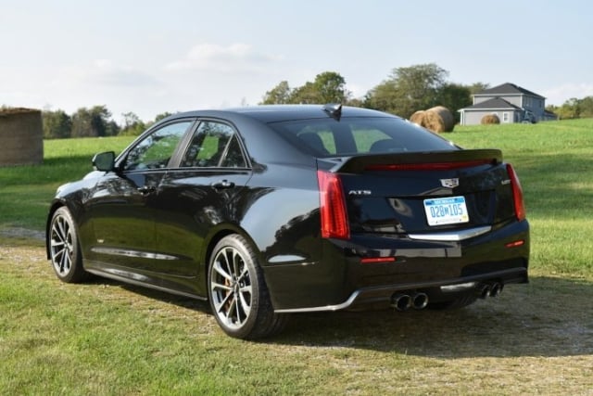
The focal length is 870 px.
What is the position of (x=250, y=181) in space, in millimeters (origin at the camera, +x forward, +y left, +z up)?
(5730, 301, 109)

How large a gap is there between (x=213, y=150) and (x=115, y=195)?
128 cm

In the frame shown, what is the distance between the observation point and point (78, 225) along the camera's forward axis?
7.82 metres

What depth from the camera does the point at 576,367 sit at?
509 centimetres

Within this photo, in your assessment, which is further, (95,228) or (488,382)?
(95,228)

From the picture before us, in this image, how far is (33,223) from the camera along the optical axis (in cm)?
1334

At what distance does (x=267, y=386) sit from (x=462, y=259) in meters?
1.51

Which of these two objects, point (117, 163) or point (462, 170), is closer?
point (462, 170)

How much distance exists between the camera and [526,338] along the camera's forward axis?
19.1 ft

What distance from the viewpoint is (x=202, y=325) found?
6.27 metres

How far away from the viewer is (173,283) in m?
6.48

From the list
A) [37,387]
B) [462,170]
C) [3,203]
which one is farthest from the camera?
[3,203]

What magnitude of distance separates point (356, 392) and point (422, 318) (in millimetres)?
2004

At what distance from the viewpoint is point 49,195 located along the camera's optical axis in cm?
2045

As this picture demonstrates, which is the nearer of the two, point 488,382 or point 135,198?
point 488,382

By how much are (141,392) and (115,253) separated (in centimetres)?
280

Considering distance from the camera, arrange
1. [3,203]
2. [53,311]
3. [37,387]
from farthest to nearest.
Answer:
[3,203] > [53,311] > [37,387]

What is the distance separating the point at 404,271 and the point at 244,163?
1.38 meters

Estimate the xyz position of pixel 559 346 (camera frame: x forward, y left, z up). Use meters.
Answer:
(5.61, -1.69, -0.95)

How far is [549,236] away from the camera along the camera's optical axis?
10438 millimetres

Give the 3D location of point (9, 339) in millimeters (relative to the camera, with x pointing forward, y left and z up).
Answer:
(5691, 1869, -924)

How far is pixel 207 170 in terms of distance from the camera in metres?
6.20

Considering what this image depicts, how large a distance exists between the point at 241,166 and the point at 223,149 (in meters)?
0.34
